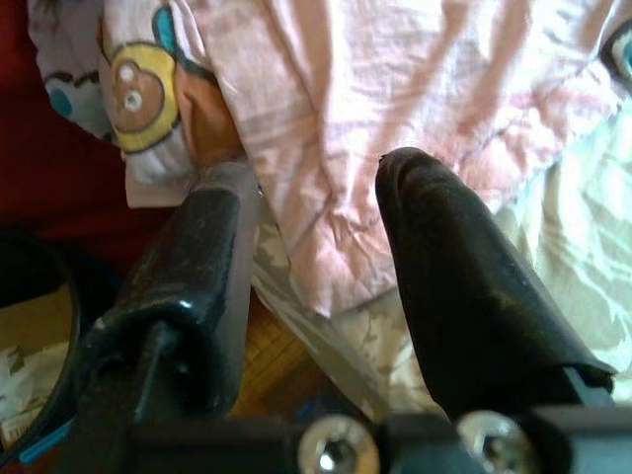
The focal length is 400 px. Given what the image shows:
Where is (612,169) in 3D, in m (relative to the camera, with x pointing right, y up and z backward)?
(0.220, 0.045, -0.287)

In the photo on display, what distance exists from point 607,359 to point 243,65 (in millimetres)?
301

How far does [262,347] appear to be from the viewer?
27.84 inches

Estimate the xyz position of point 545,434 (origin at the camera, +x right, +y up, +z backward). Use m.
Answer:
(0.031, -0.027, -0.051)

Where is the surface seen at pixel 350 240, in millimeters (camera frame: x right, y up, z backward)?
(25, -6, -272)

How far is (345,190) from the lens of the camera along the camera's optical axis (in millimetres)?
275

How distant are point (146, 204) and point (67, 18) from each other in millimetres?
189

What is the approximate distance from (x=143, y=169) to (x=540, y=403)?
296mm

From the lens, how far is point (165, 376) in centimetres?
6.5

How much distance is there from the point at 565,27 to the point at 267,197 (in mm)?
255

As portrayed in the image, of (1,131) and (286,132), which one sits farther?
(1,131)

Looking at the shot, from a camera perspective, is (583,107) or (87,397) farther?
(583,107)

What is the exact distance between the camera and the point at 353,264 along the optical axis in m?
0.271

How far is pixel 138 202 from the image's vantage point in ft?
1.188

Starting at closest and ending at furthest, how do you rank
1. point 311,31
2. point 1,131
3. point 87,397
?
point 87,397, point 311,31, point 1,131

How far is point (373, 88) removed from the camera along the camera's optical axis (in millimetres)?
278

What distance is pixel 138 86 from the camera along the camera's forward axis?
0.277 m

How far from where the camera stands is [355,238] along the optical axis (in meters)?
0.272

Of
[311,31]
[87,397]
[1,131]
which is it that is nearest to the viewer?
[87,397]

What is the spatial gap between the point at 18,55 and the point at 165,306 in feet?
1.559

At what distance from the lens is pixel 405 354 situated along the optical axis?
10.93 inches

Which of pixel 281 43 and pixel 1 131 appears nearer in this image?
pixel 281 43

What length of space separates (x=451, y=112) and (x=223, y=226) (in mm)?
257
